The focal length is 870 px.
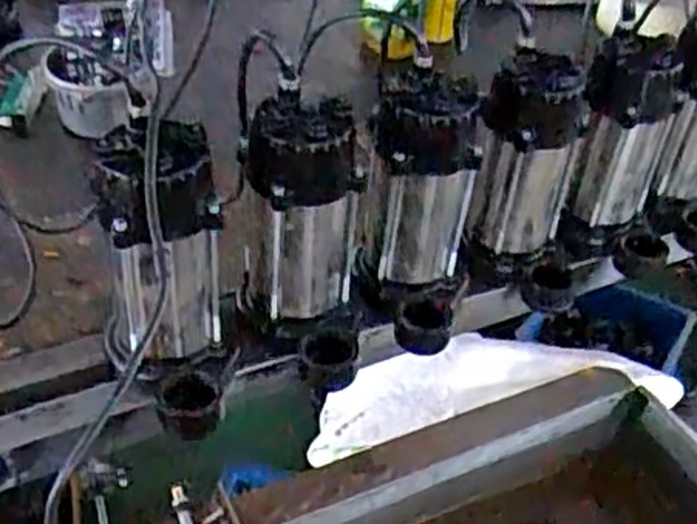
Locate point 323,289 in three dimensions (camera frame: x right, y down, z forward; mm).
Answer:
(-23, 26, 823)

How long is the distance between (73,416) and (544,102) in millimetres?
510

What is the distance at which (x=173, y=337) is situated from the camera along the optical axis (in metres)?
0.767

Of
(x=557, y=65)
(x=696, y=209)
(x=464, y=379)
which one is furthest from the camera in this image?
(x=464, y=379)

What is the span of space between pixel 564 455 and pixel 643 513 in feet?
0.319

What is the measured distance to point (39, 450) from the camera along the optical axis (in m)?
0.756

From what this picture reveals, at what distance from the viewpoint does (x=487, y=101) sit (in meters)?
0.818

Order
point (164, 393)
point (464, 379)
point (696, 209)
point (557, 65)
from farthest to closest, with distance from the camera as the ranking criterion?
point (464, 379) > point (696, 209) > point (557, 65) > point (164, 393)

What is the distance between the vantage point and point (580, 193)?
95.5 cm

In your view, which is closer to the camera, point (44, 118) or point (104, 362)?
point (104, 362)

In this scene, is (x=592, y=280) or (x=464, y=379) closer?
(x=592, y=280)

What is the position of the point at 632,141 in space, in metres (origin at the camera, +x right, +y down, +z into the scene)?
(0.300, -0.127, 0.914)

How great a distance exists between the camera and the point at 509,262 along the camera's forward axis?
93.8cm

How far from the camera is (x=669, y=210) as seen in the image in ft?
3.318

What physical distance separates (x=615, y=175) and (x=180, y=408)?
1.723 ft

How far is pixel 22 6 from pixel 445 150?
2.378ft

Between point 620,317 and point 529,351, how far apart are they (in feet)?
1.830

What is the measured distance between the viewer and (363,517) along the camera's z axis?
2.489 ft

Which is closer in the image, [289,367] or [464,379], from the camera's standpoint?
[289,367]

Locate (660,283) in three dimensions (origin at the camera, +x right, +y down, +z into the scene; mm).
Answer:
(746, 51, 2055)

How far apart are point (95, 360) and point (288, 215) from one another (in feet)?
0.769

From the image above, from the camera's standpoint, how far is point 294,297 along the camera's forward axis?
80.3 centimetres

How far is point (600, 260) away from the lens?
977mm
